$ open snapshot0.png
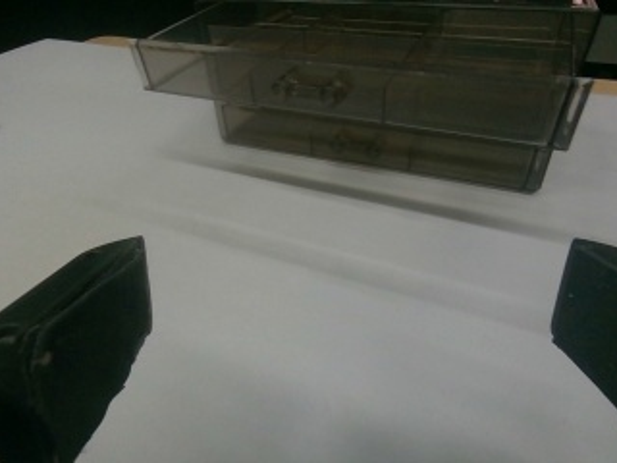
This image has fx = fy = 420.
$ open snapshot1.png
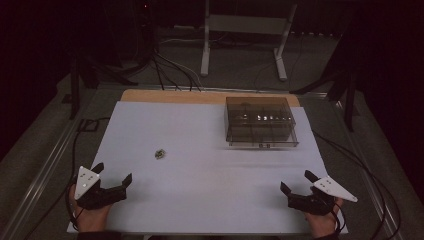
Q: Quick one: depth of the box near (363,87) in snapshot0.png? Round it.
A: approximately 0.20 meters
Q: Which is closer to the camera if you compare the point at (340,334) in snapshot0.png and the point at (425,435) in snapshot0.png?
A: the point at (425,435) in snapshot0.png
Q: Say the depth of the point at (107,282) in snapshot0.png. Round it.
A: approximately 0.07 meters
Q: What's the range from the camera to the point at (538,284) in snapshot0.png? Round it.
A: approximately 0.21 meters
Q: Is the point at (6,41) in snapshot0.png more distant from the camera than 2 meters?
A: no
